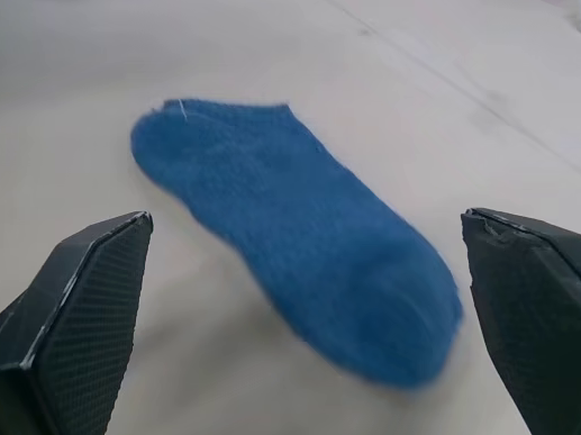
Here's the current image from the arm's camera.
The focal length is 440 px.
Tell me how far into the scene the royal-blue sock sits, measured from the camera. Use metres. 0.173
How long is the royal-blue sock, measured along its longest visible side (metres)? 0.170
